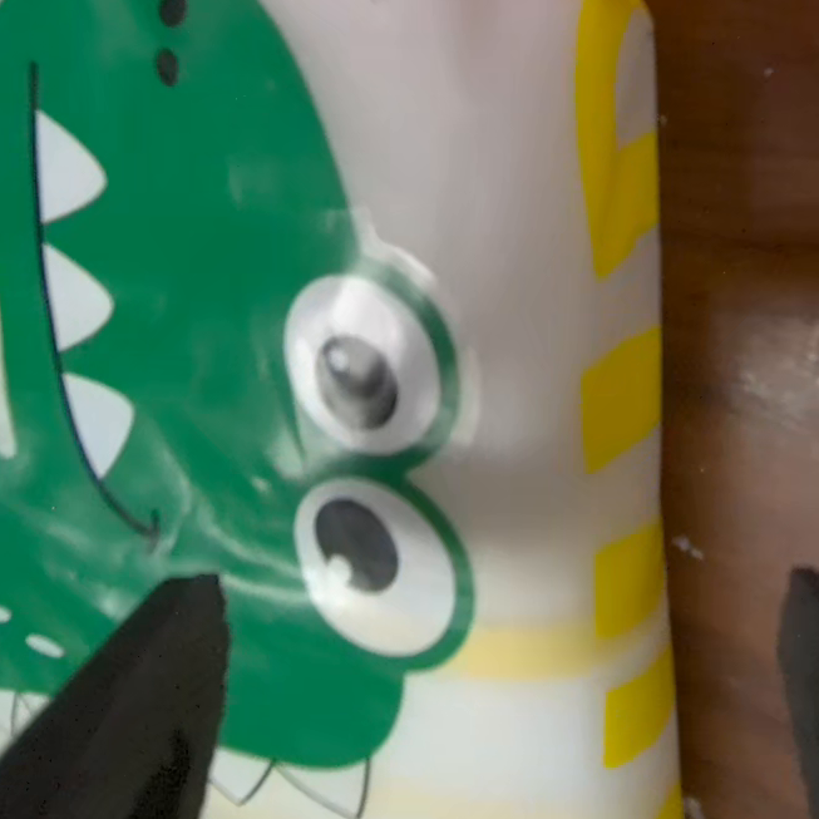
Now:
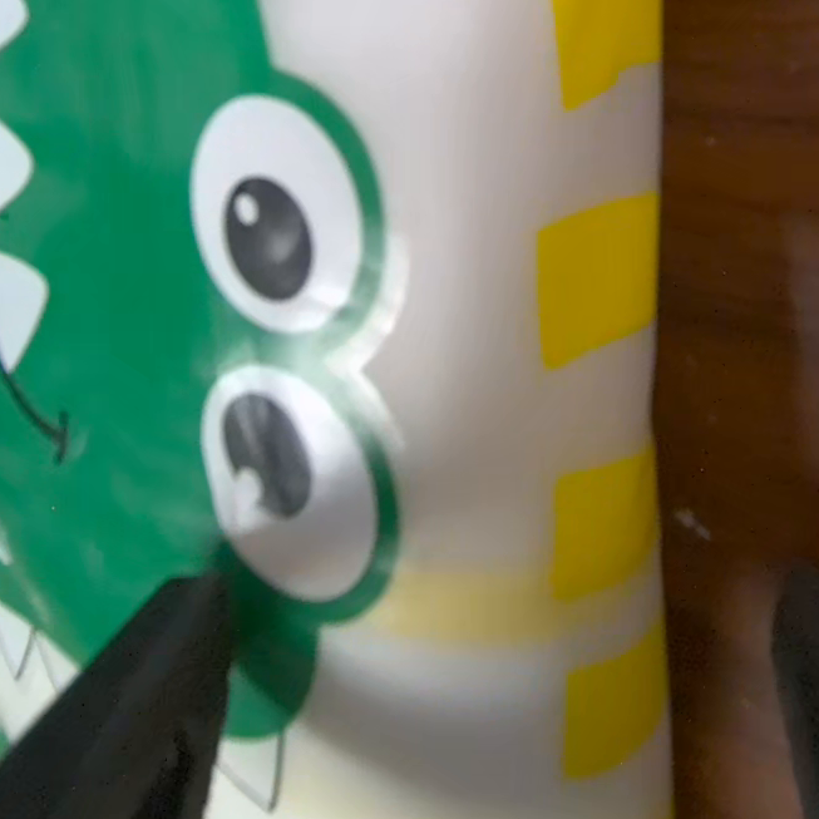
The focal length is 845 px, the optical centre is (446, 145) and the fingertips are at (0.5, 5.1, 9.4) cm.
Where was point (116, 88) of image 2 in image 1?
[204, 251]
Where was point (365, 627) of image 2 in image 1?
[444, 672]
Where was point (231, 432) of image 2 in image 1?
[323, 528]
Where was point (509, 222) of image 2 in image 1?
[559, 367]
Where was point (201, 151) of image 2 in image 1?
[293, 312]
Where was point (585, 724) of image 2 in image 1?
[619, 726]
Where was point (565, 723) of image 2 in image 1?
[603, 727]
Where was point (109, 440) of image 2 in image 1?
[200, 536]
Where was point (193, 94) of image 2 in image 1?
[285, 266]
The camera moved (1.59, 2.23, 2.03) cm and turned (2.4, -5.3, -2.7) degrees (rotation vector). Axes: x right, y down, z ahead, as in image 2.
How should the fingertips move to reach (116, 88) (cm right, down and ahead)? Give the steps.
Match in image 1: (204, 251)
Lens distortion: small
With the camera's turn undone = (204, 251) rotated by (-2.4, 5.3, 2.7) degrees = (280, 275)
Parallax in y = 275 - 88 = 187 px
Pixels from centre = 275 - 145 = 130 px
Depth = (focal length × move down - pixels from centre × move ahead) / parallax = (845 × 2.23 - 130 × 2.03) / 187 = (1884.35 - 263.9) / 187 = 1620.45 / 187 = 8.7 cm
Right of the camera = (x - centre x) × depth / focal length = (116 - 446) × 8.7 / 845 = -3.4 cm
Down from the camera = (y - centre y) × depth / focal length = (88 - 145) × 8.7 / 845 = -0.6 cm
From the fingertips = (right, down, depth) - fingertips = (-3.4, -0.6, 8.7) - (0.5, 5.1, 9.4) = (-3.9, -5.7, -0.7) cm
Is that point where the fingertips would close? no
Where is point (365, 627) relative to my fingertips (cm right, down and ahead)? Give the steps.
Match in image 1: (444, 672)
Lens distortion: small
With the camera's turn undone = (444, 672) rotated by (-2.4, 5.3, 2.7) degrees = (497, 725)
Parallax in x = 497 - 365 = 132 px
Pixels from centre = 497 - 446 = 51 px
Depth = (focal length × move right - pixels from centre × move ahead) / parallax = (845 × 1.59 - 51 × 2.03) / 132 = (1343.55 - 103.53) / 132 = 1240.02 / 132 = 9.4 cm
Right of the camera ≈ -0.9 cm
Down from the camera ≈ 5.0 cm
From the fingertips = (right, down, depth) - fingertips = (-0.9, 5.0, 9.4) - (0.5, 5.1, 9.4) = (-1.4, -0.1, 0.0) cm
Is that point where the fingertips would close? yes
